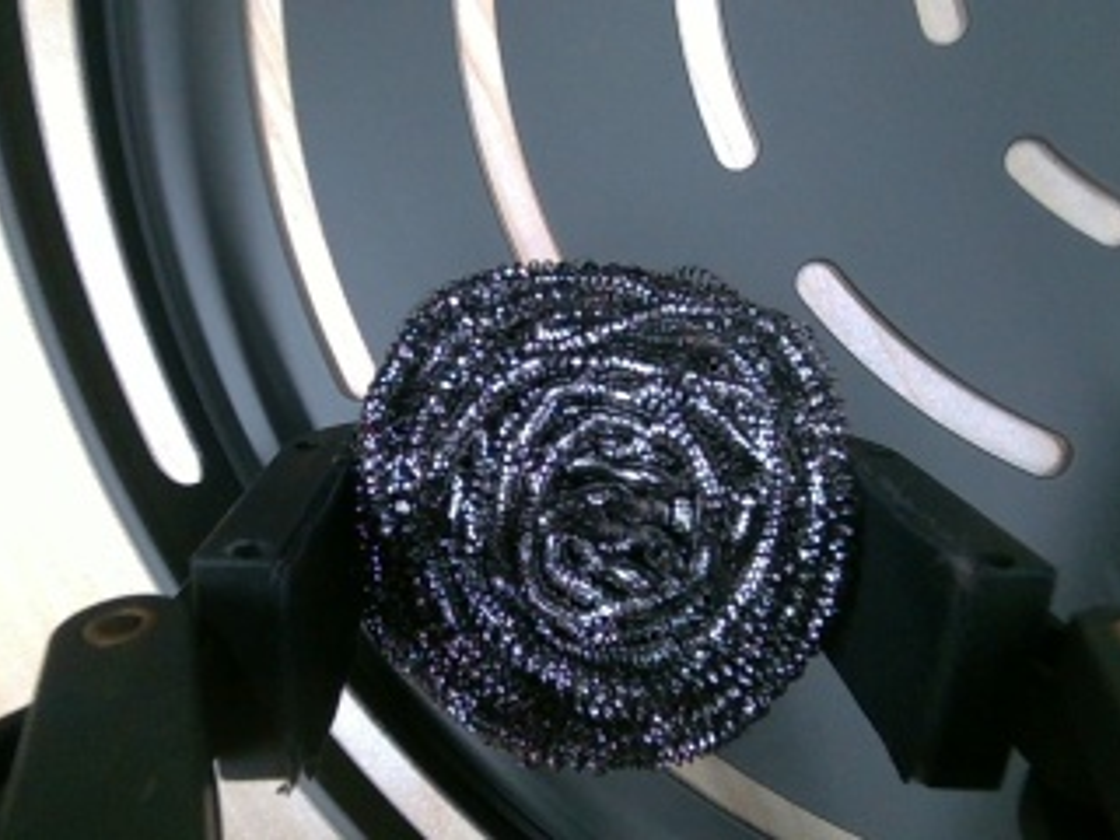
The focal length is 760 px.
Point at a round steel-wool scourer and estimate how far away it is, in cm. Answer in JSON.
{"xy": [607, 488], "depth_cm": 7.9}
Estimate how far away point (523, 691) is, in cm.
8.1
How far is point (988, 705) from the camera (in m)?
0.070
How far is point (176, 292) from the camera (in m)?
0.147
